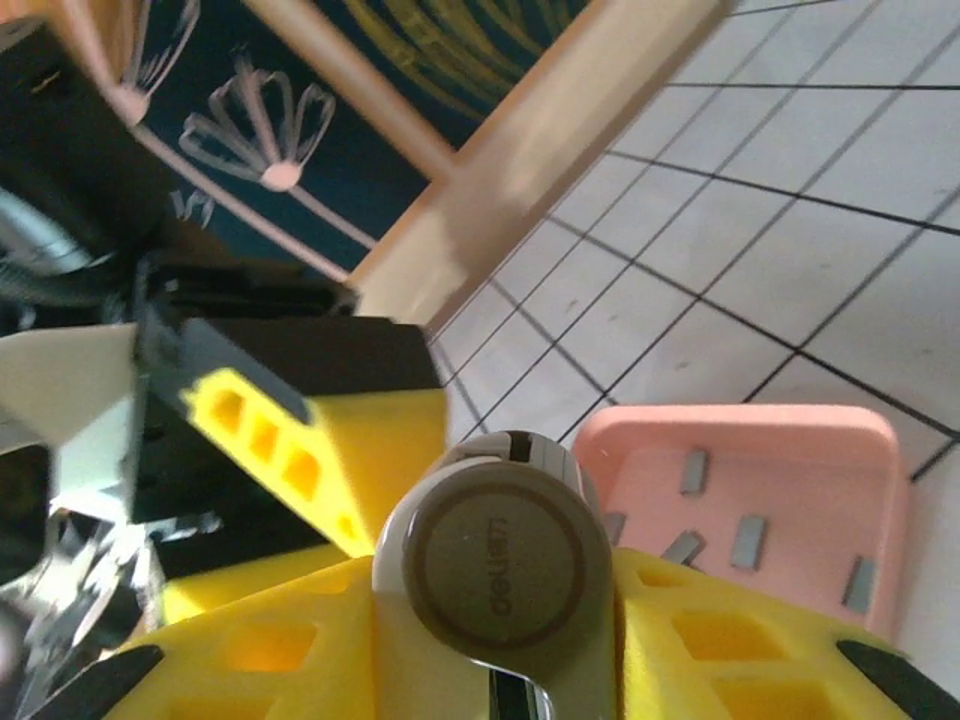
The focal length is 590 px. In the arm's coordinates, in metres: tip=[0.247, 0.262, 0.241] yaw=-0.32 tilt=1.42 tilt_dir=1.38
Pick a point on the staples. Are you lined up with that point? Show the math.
Staples: at (746, 542)
Where the gripper would land if lowered straight down: (492, 584)
Offset right in the image: about -0.014 m (as if seen from straight overhead; perspective puts the point's pixel right of the landing spot)
Offset up in the image: about 0.131 m
Image right, in the arm's axes = (cos(yaw), sin(yaw)) = (cos(-0.32), sin(-0.32)) = (0.949, -0.315)
Image up, in the arm's axes = (-sin(yaw), cos(yaw)) = (0.315, 0.949)
Move = offset right * image right + offset up * image up = -0.014 * (0.949, -0.315) + 0.131 * (0.315, 0.949) = (0.028, 0.129) m
New position = tip + move = (0.247, 0.262) + (0.028, 0.129) = (0.275, 0.391) m
Distance to move = sqrt(0.028^2 + 0.129^2) = 0.132 m
Lined up (within 0.02 m)? 0.132 >= 0.02, so no
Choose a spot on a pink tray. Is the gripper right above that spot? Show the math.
Pink tray: at (810, 452)
Where the gripper would land if lowered straight down: (492, 584)
Offset right in the image: about 0.035 m
Offset up in the image: about 0.160 m
Image right, in the arm's axes = (cos(yaw), sin(yaw)) = (cos(-0.32), sin(-0.32)) = (0.949, -0.315)
Image up, in the arm's axes = (-sin(yaw), cos(yaw)) = (0.315, 0.949)
Move = offset right * image right + offset up * image up = 0.035 * (0.949, -0.315) + 0.160 * (0.315, 0.949) = (0.084, 0.141) m
New position = tip + move = (0.247, 0.262) + (0.084, 0.141) = (0.331, 0.403) m
Distance to move = sqrt(0.084^2 + 0.141^2) = 0.164 m
Lined up (within 0.02 m)? 0.164 >= 0.02, so no
